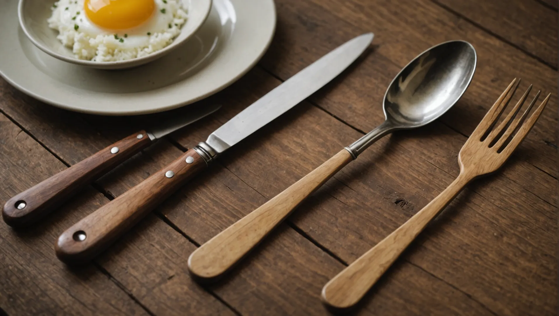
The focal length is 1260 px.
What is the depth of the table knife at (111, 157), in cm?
69.1
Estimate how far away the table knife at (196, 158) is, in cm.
70.1
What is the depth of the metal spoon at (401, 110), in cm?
73.3
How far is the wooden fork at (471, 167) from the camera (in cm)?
69.2
